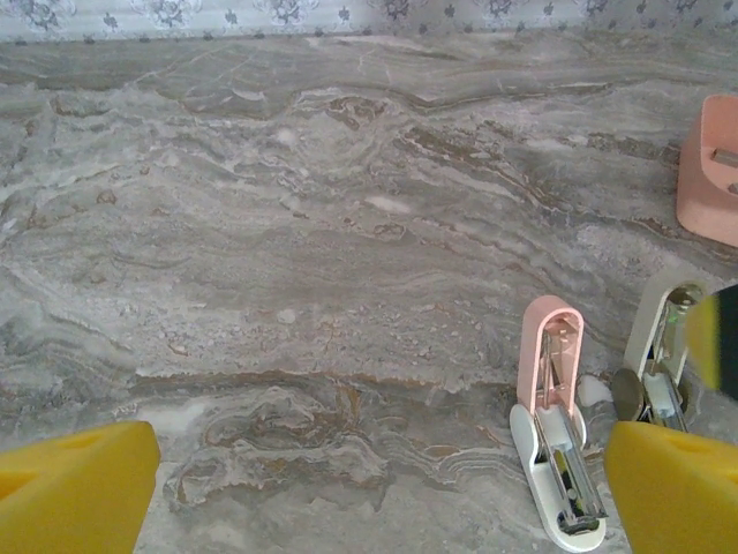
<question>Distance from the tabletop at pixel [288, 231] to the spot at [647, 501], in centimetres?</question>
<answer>26.3 centimetres</answer>
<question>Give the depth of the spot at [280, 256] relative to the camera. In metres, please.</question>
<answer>0.296 metres</answer>
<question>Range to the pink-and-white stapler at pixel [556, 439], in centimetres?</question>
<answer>21.3 centimetres</answer>
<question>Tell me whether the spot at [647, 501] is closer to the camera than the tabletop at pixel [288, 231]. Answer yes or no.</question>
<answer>yes</answer>
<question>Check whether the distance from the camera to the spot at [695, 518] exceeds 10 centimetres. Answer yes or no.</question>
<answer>no</answer>
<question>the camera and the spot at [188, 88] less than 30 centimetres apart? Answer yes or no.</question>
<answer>no</answer>
